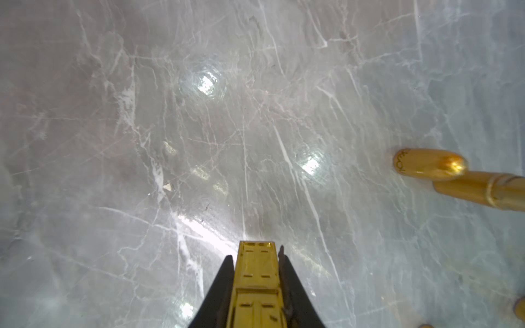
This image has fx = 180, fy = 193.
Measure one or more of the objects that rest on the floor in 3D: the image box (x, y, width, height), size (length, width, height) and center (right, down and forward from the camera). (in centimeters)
gold metal tube: [393, 148, 75, 33], [1.7, 1.6, 3.7], [10.5, -0.1, 12.3] cm

